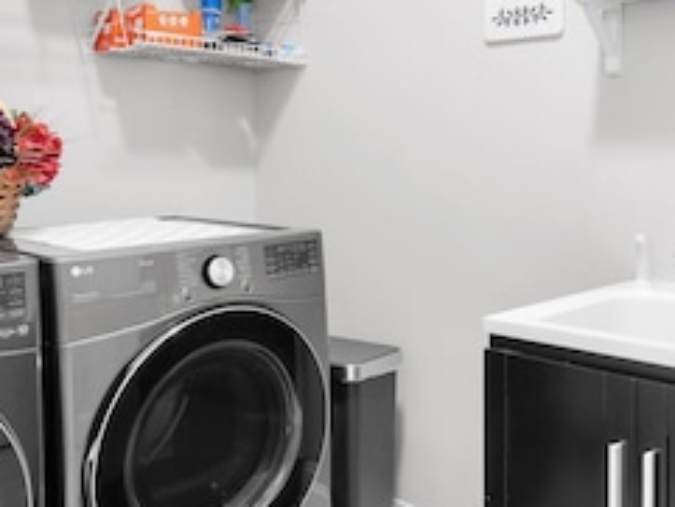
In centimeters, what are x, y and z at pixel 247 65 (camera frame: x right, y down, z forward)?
(-29, -64, 286)

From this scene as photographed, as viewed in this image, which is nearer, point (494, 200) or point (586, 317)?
point (586, 317)

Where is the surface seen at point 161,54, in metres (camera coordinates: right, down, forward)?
(-0.53, -0.61, 2.59)

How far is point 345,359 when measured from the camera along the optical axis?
2.37 meters

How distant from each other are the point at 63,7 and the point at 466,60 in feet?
3.89

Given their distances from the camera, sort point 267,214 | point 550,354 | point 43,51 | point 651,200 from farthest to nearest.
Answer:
1. point 267,214
2. point 43,51
3. point 651,200
4. point 550,354

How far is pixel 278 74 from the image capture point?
2863 millimetres

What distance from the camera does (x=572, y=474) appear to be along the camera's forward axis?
1.53 meters

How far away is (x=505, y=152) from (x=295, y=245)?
629mm

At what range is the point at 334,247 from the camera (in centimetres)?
274

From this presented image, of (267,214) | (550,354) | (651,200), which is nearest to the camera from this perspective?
(550,354)

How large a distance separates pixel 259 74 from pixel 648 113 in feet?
4.79

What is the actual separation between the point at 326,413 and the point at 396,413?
0.46m

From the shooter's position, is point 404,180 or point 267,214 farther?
point 267,214

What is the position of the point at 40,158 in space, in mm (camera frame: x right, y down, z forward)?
(-634, -214, 1903)

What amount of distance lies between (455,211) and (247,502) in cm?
93

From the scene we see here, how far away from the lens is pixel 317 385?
2.11m

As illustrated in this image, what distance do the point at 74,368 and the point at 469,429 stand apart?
1150mm

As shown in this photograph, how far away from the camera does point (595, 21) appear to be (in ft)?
6.27

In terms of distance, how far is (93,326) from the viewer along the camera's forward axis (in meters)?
1.73

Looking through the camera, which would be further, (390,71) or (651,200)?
(390,71)

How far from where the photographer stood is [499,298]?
7.51ft

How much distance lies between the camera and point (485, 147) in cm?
227
